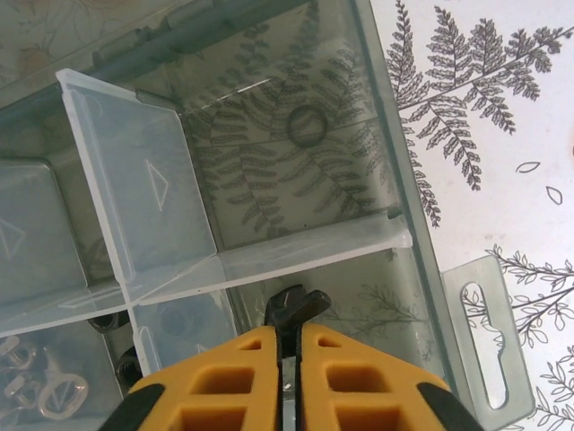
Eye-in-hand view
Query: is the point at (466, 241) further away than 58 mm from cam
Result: Yes.
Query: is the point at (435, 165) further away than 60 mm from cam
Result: Yes.
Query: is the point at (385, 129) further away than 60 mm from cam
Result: Yes.
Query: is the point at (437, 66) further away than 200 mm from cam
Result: No.
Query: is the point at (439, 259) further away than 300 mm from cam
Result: No.
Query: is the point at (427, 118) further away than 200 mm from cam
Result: No.
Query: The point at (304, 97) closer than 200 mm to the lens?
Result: Yes.
